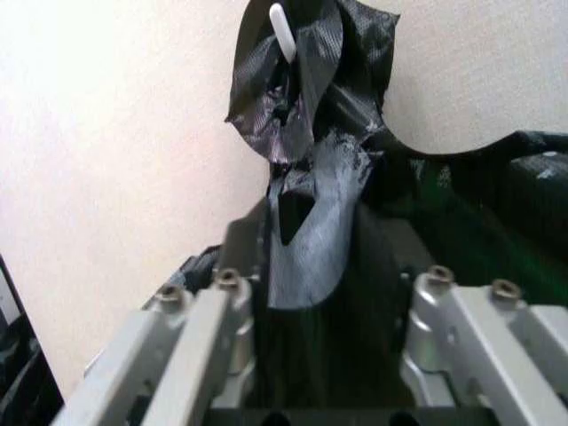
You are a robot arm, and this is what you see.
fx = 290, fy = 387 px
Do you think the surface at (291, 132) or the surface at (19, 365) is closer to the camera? surface at (291, 132)
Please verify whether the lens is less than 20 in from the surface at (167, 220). yes
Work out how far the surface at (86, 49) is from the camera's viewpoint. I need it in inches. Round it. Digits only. 11
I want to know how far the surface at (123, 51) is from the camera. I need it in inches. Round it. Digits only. 10
